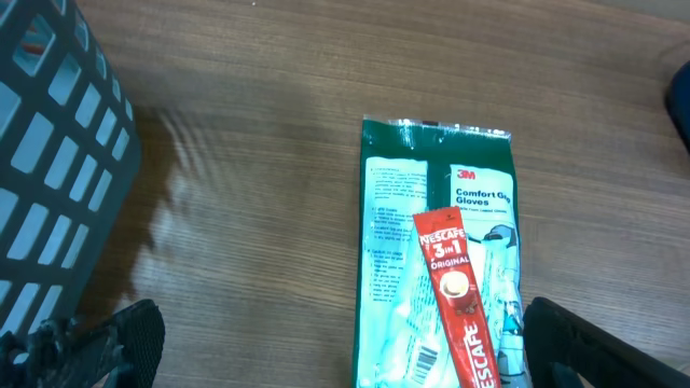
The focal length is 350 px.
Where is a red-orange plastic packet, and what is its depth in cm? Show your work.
Pixel: (439, 222)
Edges: (437, 305), (478, 295)
Size in the image = sqrt((478 - 437)**2 + (305 - 295)**2) = 42 px
Actual size ~ 2.7 cm
Distance = focal length * actual size / size in the image = 350 * 2.7 / 42 = 22.5 cm
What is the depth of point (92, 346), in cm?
7.1
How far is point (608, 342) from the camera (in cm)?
6.6
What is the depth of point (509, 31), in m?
0.375
